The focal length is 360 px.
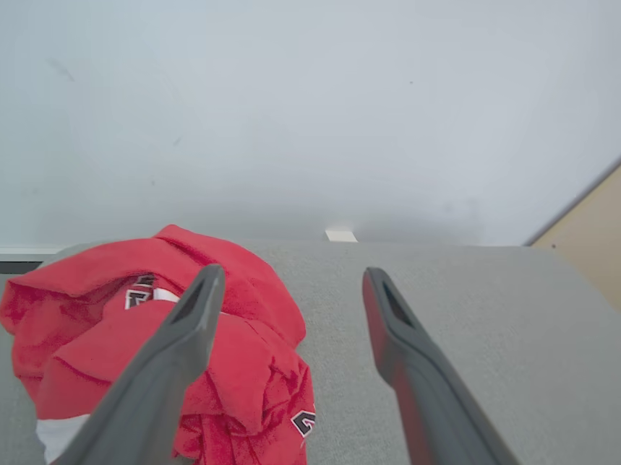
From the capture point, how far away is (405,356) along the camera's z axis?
0.08 meters

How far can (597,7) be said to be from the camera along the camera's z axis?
55.1 cm

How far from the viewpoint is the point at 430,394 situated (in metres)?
0.07

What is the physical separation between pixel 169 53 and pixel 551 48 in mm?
589

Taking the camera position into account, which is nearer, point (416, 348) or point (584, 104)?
point (416, 348)

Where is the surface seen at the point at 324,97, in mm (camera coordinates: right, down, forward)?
(19, -210, 566)

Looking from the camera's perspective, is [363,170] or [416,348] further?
[363,170]

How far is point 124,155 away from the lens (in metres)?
0.55

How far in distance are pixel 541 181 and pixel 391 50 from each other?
0.51 meters

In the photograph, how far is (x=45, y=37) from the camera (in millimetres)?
420

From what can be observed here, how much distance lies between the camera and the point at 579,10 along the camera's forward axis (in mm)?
550

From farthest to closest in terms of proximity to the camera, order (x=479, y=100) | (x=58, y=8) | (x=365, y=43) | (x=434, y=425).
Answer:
1. (x=479, y=100)
2. (x=365, y=43)
3. (x=58, y=8)
4. (x=434, y=425)

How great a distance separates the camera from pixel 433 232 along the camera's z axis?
2.809ft

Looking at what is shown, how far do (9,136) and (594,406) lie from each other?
856mm

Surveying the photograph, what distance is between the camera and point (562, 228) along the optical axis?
90.5cm

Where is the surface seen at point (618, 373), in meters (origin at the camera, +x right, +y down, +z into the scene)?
(0.408, 0.187, 0.458)

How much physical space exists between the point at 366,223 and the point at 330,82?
0.33m
